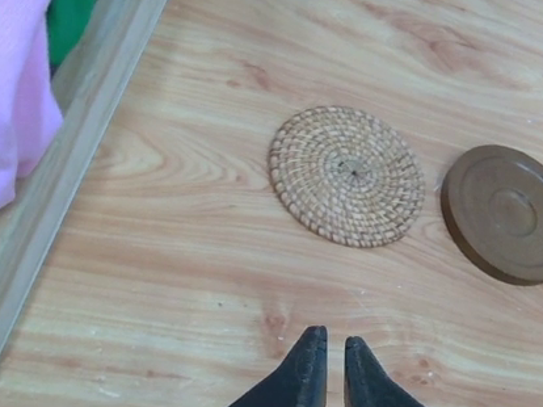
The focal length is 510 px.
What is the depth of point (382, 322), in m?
0.309
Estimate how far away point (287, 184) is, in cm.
32.0
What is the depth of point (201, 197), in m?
0.303
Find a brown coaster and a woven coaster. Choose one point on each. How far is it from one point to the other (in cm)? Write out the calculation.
Brown coaster: pixel (508, 212), depth: about 36.6 cm
Woven coaster: pixel (345, 172), depth: about 33.8 cm
Difference across the image: about 11.9 cm
Depth difference = 36.6 - 33.8 = 2.8 cm
Distance = sqrt(difference across the image^2 + depth difference^2) = sqrt(11.9^2 + 2.8^2) = 12.2 cm
